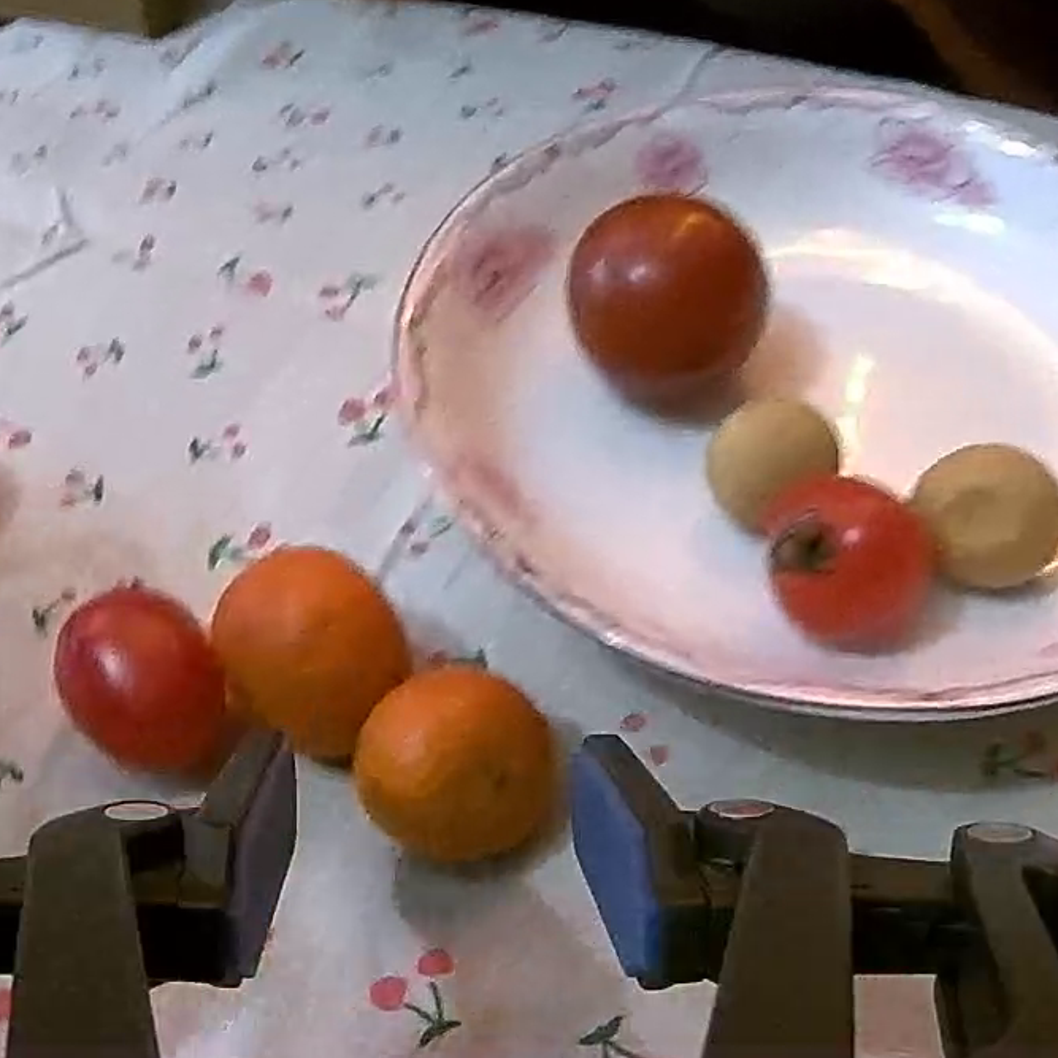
(1) Down or up: in the picture, where is the dark red tomato located at <665, 302> compared with the small red tomato located at <846, 559>?
Solution: up
(2) To move the dark red tomato located at <665, 302> onto the spot where the cherry-print cloth located at <141, 248> is, which way and how far in camera left/right, up/down and forward/back?
Solution: 12.8 cm left, then 3.0 cm up, then 9.4 cm forward
(3) Horizontally in the photo, is the path from the dark red tomato located at <665, 302> to the small red tomato located at <846, 559> to the right or to the left?
Solution: right
(4) In terms of width, is the dark red tomato located at <665, 302> larger than 8 cm? Answer yes or no.
Solution: no
(5) So to get the small red tomato located at <846, 559> to the cherry-print cloth located at <141, 248>, are we moving it closer to the camera or farther from the camera?
Solution: farther
